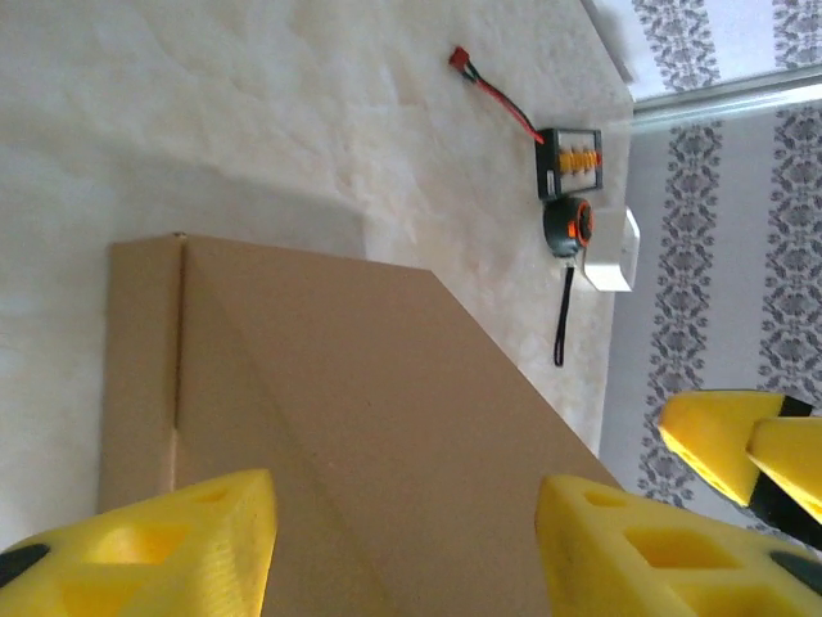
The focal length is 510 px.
You're trying to reach the cardboard box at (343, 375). Move left or right?

Left.

Please estimate how far the cardboard box lies ahead of the gripper tips along its pointing axis. Answer in inches. Round it.

3 in.

